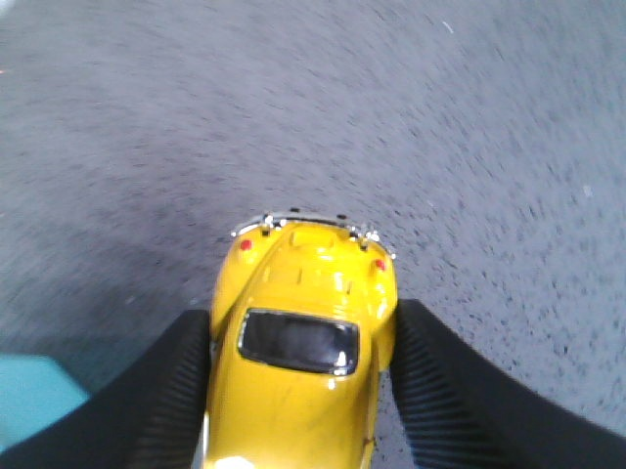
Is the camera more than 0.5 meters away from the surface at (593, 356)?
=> No.
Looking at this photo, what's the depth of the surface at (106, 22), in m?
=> Approximately 0.353 meters.
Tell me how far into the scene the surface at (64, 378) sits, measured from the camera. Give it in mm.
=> The surface at (64, 378) sits about 312 millimeters away.
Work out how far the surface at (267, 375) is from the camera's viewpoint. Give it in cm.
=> Its depth is about 9.8 centimeters.
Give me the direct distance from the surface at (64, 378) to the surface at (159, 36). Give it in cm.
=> My estimate is 24.0 centimeters.
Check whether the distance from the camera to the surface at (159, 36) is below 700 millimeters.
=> Yes.
